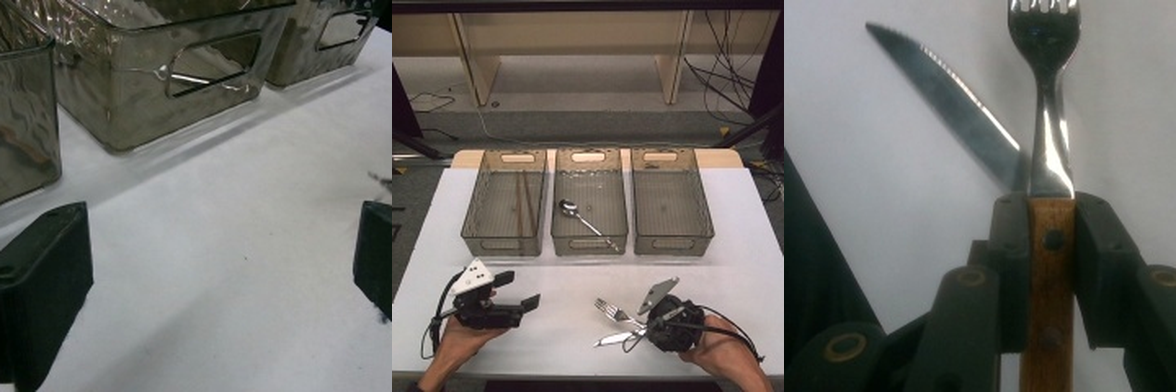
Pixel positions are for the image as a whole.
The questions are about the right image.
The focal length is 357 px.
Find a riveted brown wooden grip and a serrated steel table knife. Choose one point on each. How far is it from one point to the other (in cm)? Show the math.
Riveted brown wooden grip: at (1051, 270), depth: about 9.0 cm
Serrated steel table knife: at (949, 110), depth: about 13.4 cm
Difference across the image: about 6.1 cm
Depth difference = 13.4 - 9.0 = 4.4 cm
Distance = sqrt(difference across the image^2 + depth difference^2) = sqrt(6.1^2 + 4.4^2) = 7.5 cm
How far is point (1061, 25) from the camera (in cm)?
9.2
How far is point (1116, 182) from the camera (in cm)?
13.7
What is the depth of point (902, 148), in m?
0.14
